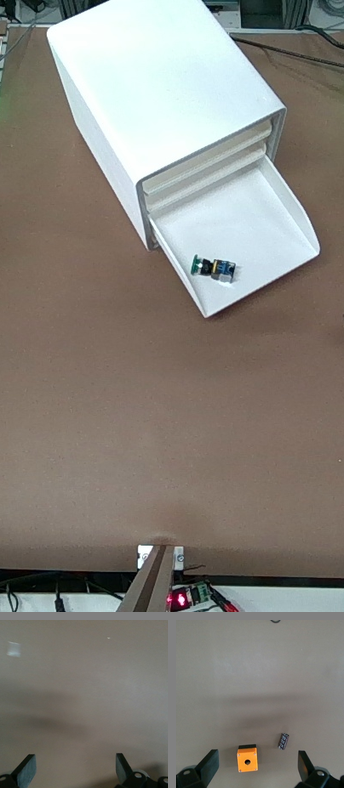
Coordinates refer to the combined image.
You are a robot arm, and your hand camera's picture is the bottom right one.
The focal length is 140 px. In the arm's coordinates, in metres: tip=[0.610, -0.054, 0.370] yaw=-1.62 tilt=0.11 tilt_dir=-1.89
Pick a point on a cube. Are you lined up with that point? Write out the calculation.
Cube: at (247, 759)
Going straight down, the gripper lands at: (254, 706)
Offset right in the picture: about -0.032 m
Offset up in the picture: about -0.189 m
Picture right, in the arm's axes = (cos(yaw), sin(yaw)) = (cos(-1.62), sin(-1.62)) = (-0.049, -0.999)
Picture up, in the arm's axes = (-sin(yaw), cos(yaw)) = (0.999, -0.049)
Move = offset right * picture right + offset up * picture up = -0.032 * (-0.049, -0.999) + (-0.189) * (0.999, -0.049) = (-0.187, 0.041) m
Goal = tip + move = (0.610, -0.054) + (-0.187, 0.041) = (0.423, -0.013) m
Distance to move = sqrt((-0.187)^2 + 0.041^2) = 0.191 m
Lined up (within 0.02 m)? 0.191 >= 0.02, so no
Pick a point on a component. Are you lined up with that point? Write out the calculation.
Component: at (283, 741)
Going straight down, the gripper lands at: (254, 706)
Offset right in the picture: about 0.112 m
Offset up in the picture: about -0.143 m
Picture right, in the arm's axes = (cos(yaw), sin(yaw)) = (cos(-1.62), sin(-1.62)) = (-0.049, -0.999)
Picture up, in the arm's axes = (-sin(yaw), cos(yaw)) = (0.999, -0.049)
Move = offset right * picture right + offset up * picture up = 0.112 * (-0.049, -0.999) + (-0.143) * (0.999, -0.049) = (-0.148, -0.105) m
Goal = tip + move = (0.610, -0.054) + (-0.148, -0.105) = (0.462, -0.159) m
Distance to move = sqrt((-0.148)^2 + (-0.105)^2) = 0.181 m
Lined up (within 0.02 m)? 0.181 >= 0.02, so no
